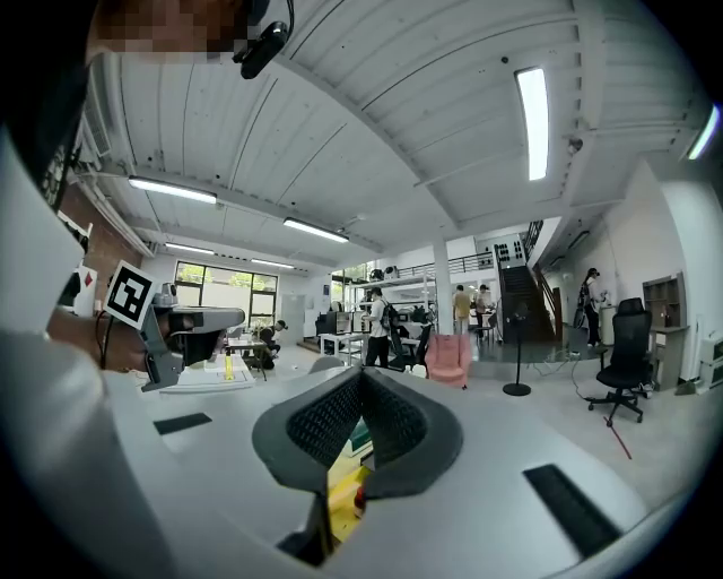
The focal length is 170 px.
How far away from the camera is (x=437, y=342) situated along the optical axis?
255.3 cm

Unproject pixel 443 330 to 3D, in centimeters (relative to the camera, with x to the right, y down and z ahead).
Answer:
(148.2, 85.7, 294.4)

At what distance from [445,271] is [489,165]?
6.352 ft

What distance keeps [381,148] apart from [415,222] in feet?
5.786

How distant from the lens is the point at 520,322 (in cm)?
186.6

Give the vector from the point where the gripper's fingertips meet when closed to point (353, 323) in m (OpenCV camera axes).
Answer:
(-0.205, 0.792, 3.488)

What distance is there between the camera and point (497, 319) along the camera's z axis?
376.4cm

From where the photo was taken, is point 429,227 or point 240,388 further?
point 429,227

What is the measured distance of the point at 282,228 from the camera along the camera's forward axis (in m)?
3.357

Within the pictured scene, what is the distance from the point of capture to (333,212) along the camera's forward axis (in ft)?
9.224

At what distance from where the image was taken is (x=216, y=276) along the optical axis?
500.7 centimetres

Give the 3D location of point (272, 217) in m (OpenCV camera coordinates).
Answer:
(-1.477, -1.092, 2.527)

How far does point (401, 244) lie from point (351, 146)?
2687mm

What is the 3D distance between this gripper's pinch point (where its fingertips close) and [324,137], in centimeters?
204.1

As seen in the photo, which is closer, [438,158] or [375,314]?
[438,158]

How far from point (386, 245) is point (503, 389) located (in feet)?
12.399

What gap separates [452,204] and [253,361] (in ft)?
14.341

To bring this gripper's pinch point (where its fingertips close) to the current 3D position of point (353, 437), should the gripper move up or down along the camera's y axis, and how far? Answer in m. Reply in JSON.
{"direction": "down", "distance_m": 0.470}

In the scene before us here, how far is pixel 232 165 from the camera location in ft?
5.139

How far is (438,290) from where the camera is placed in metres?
3.113

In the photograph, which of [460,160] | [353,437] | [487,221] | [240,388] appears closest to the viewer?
[353,437]

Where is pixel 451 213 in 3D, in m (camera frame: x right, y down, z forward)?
(1.487, -1.199, 2.593)

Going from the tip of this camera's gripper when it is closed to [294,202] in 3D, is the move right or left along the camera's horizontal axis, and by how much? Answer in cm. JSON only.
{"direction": "left", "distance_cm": 109.9}

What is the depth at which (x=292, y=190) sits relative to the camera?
2207 millimetres

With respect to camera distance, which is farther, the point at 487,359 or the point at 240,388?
the point at 487,359

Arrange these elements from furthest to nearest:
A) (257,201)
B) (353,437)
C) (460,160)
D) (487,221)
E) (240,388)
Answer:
(487,221), (257,201), (460,160), (240,388), (353,437)

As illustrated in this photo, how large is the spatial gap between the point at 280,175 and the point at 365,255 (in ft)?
10.266
